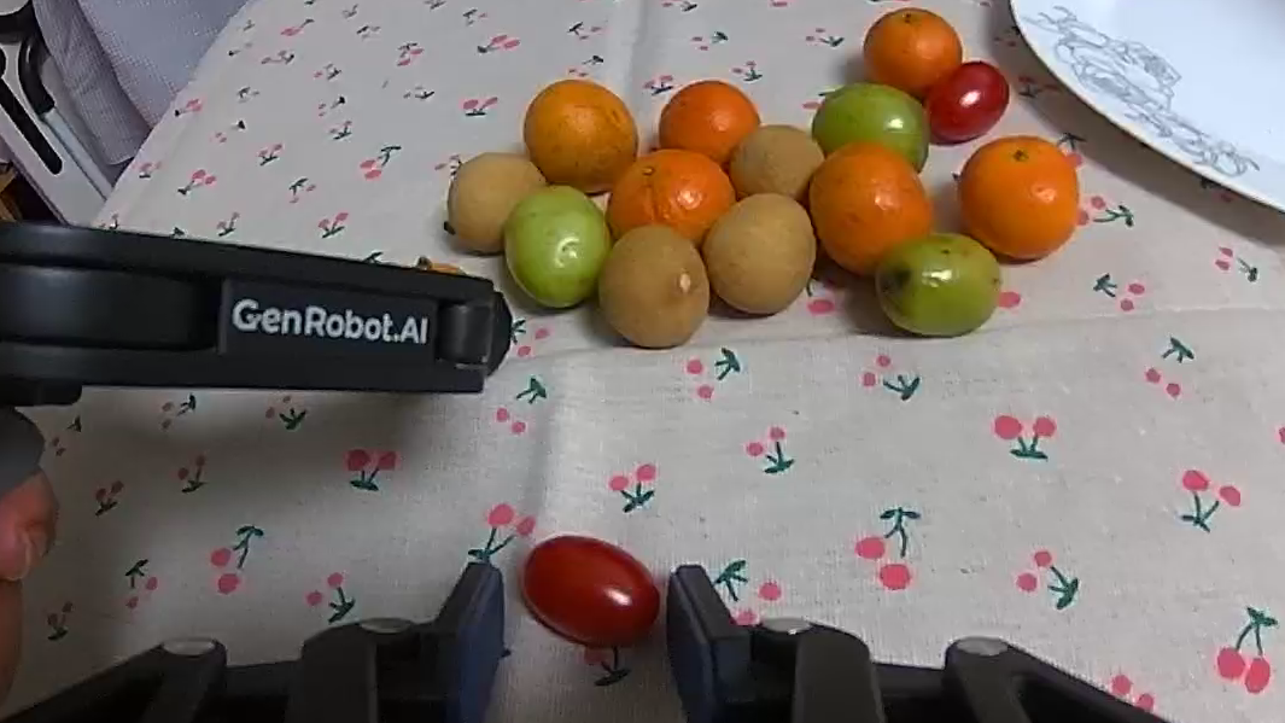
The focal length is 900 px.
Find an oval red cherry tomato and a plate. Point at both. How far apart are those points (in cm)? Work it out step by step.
Oval red cherry tomato: pixel (590, 589), depth ≈ 16.1 cm
Plate: pixel (1260, 62), depth ≈ 22.9 cm
Difference in the image plane ≈ 27.3 cm
Depth difference = 22.9 − 16.1 = 6.8 cm
Total distance = √(difference in the image plane² + depth difference²) = √(27.3² + 6.8²) = 28.1 cm
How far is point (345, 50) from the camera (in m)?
0.372
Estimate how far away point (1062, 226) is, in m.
0.194
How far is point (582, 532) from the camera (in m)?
0.187
